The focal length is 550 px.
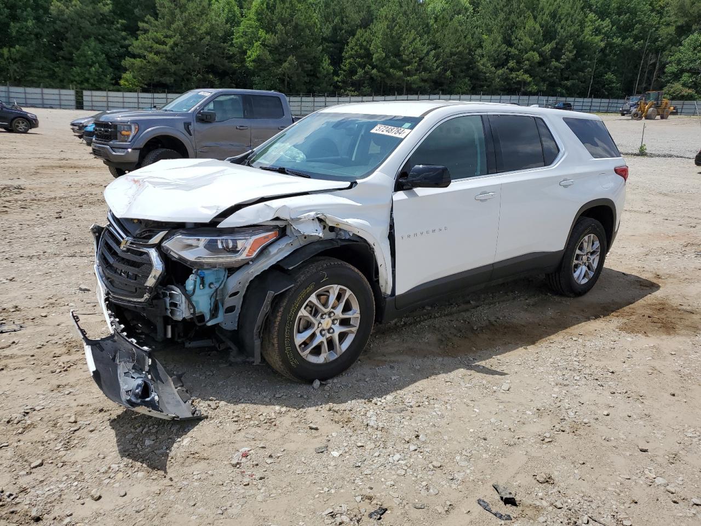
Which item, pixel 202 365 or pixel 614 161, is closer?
pixel 202 365

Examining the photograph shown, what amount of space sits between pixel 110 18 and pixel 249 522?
6593cm

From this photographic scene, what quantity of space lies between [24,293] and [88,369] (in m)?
2.24

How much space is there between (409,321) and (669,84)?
295 feet

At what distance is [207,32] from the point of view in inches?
2234

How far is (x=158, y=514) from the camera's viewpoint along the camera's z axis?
2.62 meters

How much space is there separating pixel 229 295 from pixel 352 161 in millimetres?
1502

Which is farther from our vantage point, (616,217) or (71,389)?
(616,217)

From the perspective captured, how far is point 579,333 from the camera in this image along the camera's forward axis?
506 centimetres

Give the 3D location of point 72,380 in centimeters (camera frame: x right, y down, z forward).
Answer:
(-188, 79, 373)

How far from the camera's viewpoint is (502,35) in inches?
3029

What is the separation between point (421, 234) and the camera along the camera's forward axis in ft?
13.5

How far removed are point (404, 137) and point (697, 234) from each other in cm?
693

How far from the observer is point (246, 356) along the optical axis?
352cm

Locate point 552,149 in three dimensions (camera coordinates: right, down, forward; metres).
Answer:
(1.94, -1.09, 5.30)

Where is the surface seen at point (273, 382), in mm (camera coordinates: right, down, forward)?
(-539, 829, 3840)

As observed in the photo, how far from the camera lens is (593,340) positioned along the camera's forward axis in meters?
4.91

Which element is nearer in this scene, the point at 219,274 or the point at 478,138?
the point at 219,274

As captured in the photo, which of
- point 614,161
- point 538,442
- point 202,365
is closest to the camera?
point 538,442

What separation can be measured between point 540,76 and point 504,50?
5939 millimetres

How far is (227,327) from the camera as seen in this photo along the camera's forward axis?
11.5ft

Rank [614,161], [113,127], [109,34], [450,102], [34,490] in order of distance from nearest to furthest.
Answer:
[34,490], [450,102], [614,161], [113,127], [109,34]

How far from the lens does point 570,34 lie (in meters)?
75.1
